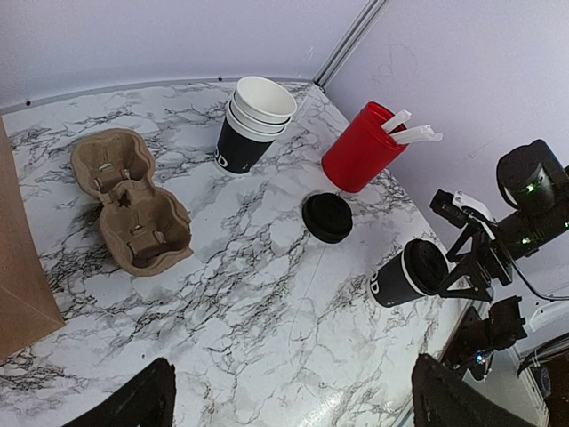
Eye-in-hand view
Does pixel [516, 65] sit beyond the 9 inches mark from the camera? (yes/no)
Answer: yes
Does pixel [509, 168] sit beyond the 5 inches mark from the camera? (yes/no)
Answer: yes
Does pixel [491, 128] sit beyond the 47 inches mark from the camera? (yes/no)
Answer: no
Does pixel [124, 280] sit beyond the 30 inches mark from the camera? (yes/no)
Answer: no
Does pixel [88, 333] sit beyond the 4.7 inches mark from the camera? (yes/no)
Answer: yes
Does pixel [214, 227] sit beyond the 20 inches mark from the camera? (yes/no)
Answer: no
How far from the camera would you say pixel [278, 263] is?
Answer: about 16.6 inches
